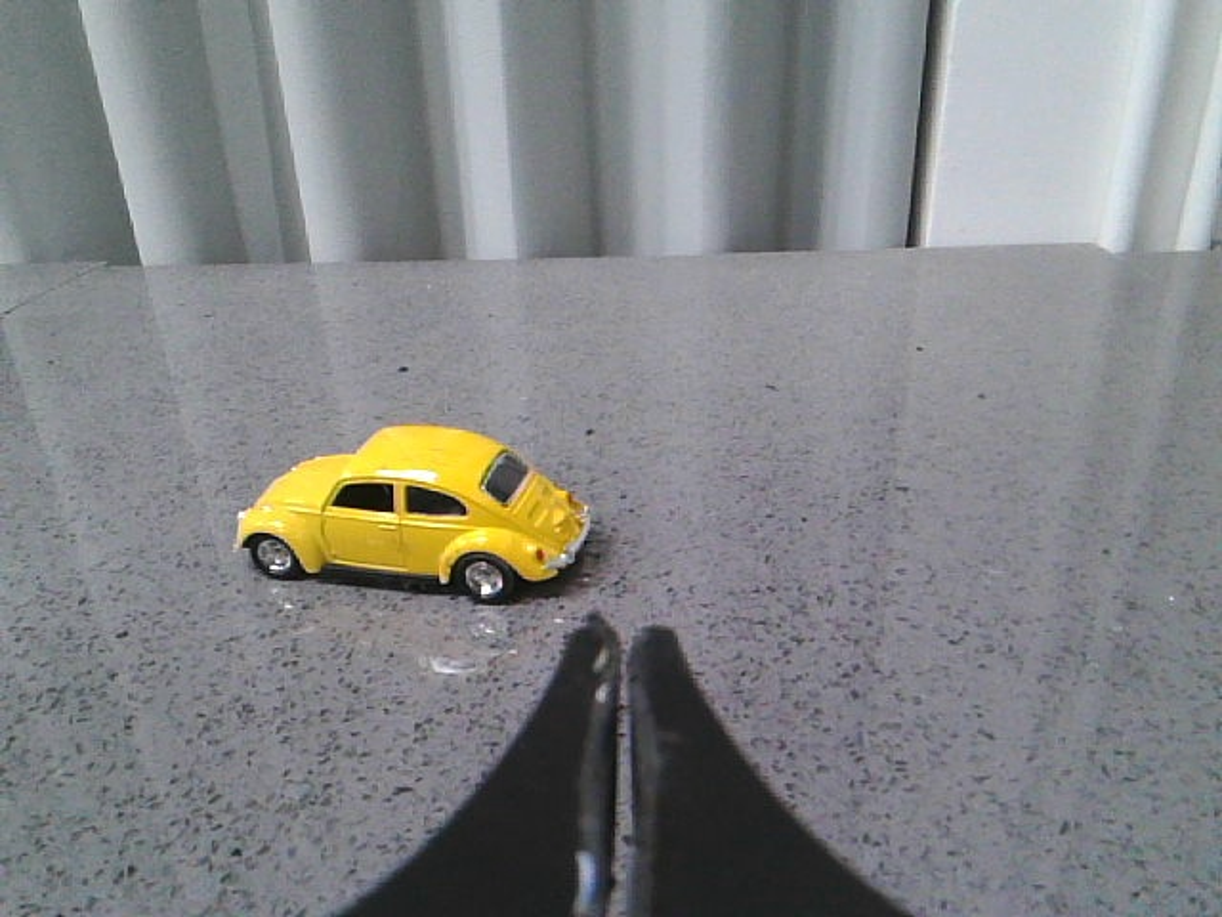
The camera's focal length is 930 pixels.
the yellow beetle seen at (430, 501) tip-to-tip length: 10.5 cm
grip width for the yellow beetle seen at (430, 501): 4.7 cm
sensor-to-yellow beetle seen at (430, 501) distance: 27.8 cm
